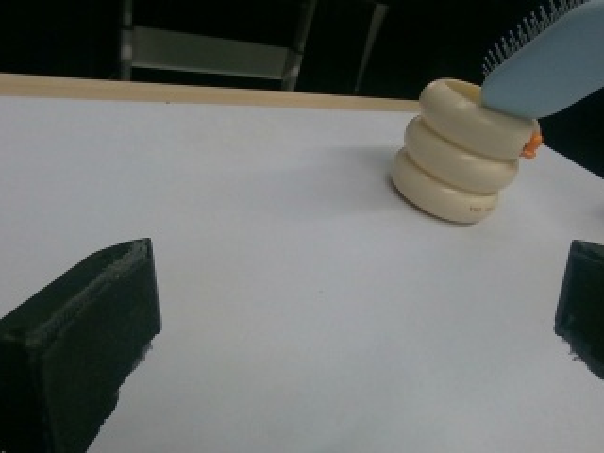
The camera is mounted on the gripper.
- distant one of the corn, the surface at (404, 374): not in this picture
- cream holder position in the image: (457, 157)
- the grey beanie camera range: not in the image
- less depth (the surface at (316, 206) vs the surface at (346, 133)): the surface at (316, 206)
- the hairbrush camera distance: 24.2 cm
